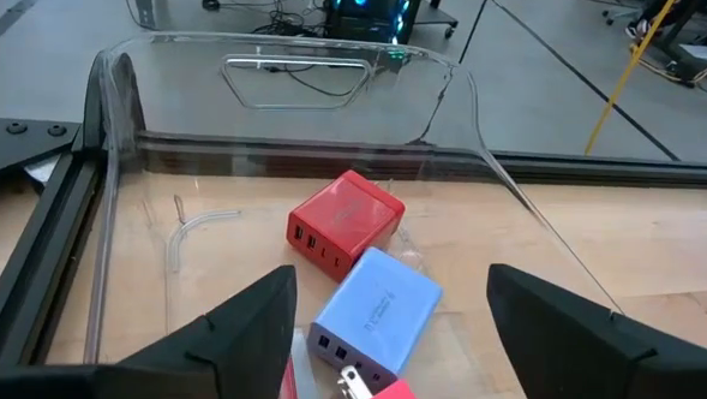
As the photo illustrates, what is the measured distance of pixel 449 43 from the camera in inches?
111.79

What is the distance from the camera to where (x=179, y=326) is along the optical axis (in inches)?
7.51

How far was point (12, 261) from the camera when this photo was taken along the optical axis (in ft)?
0.590

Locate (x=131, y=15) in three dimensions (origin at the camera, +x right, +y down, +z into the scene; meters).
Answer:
(-1.303, -1.079, 2.293)

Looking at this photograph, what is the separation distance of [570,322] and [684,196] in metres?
0.416

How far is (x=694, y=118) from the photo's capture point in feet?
9.169

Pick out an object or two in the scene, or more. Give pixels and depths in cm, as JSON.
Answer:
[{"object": "blue cube", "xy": [376, 307], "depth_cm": 18.6}, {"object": "red cube", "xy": [346, 218], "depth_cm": 22.6}]

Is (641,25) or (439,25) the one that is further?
(641,25)

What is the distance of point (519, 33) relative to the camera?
3.397m

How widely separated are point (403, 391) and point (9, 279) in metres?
0.181

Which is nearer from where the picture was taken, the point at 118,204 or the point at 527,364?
the point at 527,364

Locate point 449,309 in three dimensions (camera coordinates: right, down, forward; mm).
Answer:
(57, 65, 229)

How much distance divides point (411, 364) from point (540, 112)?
2.499 m

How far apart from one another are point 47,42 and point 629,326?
8.322 feet

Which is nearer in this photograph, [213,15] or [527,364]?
[527,364]

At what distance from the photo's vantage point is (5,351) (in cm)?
15.5

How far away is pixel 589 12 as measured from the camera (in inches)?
173.92

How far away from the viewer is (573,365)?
0.070 metres
